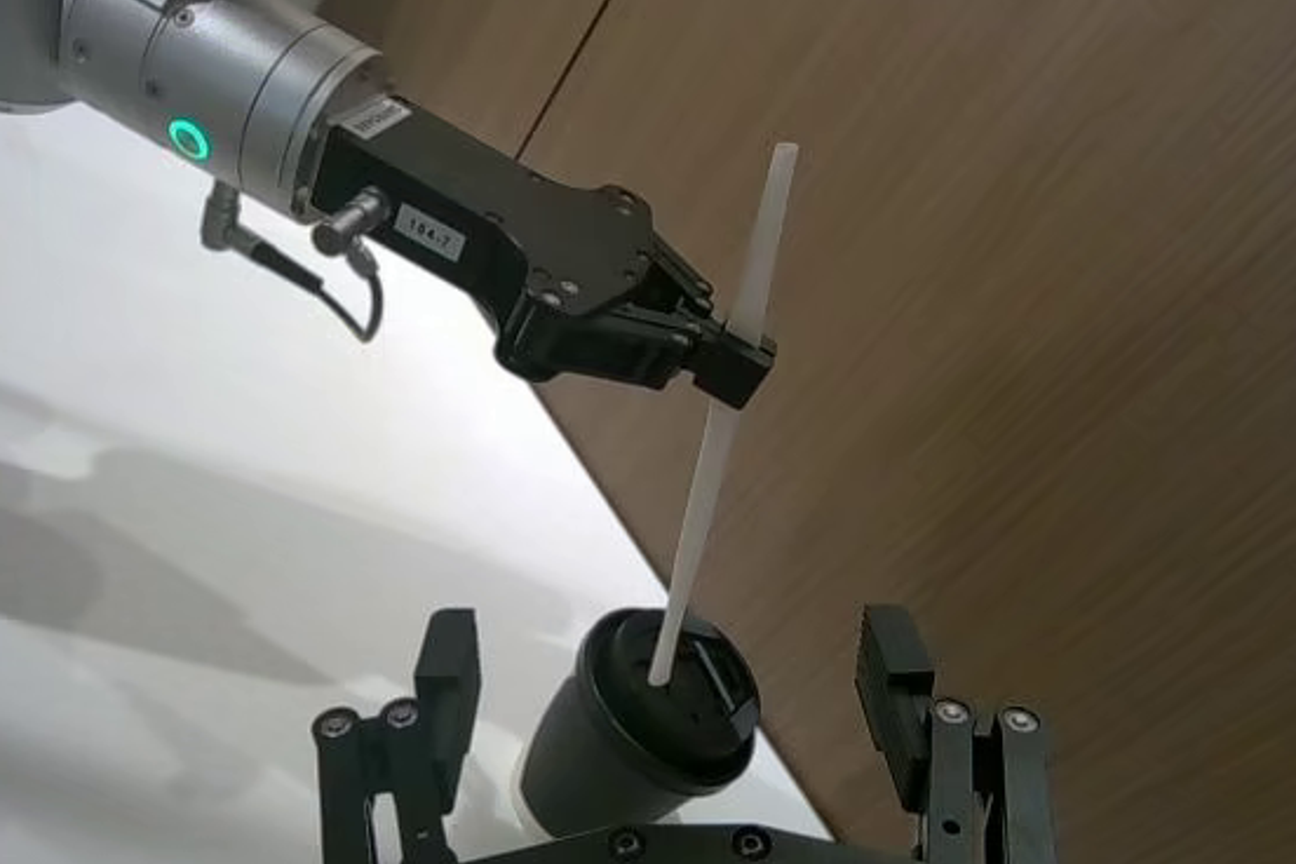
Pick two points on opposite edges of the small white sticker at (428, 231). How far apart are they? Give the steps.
Real size ≈ 2.0 cm
Edges: (398, 217), (461, 248)
Size in the image = √((461 - 398)² + (248 - 217)²) = 70 px
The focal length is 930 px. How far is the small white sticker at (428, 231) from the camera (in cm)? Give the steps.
Depth = focal length × real size / size in the image = 930 × 2.0 / 70 = 26.6 cm
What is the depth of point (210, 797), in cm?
36.4
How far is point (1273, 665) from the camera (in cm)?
39.1
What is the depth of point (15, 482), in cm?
41.7
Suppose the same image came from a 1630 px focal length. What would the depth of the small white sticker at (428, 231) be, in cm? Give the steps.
Depth = focal length × real size / size in the image = 1630 × 2.0 / 70 = 46.6 cm
